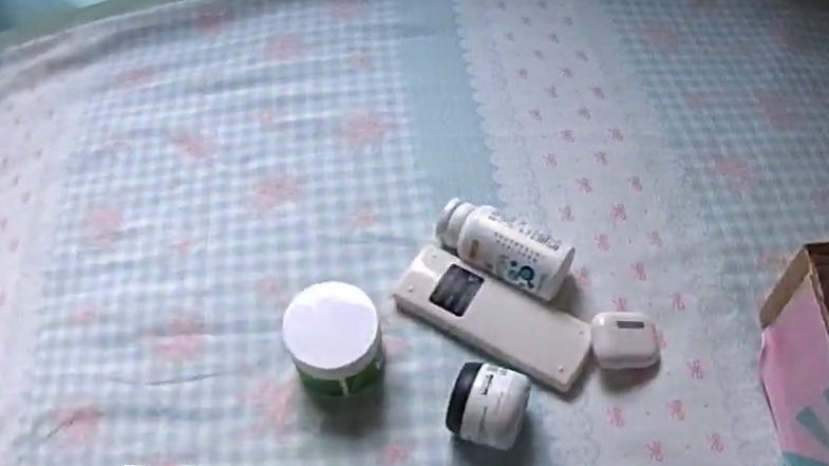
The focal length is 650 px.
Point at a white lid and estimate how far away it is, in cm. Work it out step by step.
Position in the image: (335, 343)
Opposite edges: (282, 330), (378, 330)
Span in pixels = 378 - 282 = 96 px
Real span ≈ 6.9 cm
Distance from the camera = focal length × real span / span in pixels = 650 × 6.9 / 96 = 46.7 cm
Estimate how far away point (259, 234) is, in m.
0.55
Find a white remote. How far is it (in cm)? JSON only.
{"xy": [491, 333], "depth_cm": 49.0}
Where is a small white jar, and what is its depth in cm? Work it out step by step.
Position in the image: (488, 402)
Opposite edges: (477, 446), (498, 367)
Span in pixels = √((498 - 477)² + (446 - 367)²) = 82 px
Real span ≈ 5.6 cm
Distance from the camera = focal length × real span / span in pixels = 650 × 5.6 / 82 = 44.4 cm
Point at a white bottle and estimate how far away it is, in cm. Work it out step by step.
Position in the image: (507, 248)
Opposite edges: (439, 218), (566, 278)
Span in pixels = √((566 - 439)² + (278 - 218)²) = 140 px
Real span ≈ 11.2 cm
Distance from the camera = focal length × real span / span in pixels = 650 × 11.2 / 140 = 52.0 cm
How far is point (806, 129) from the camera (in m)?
0.61
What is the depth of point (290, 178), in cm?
57.9
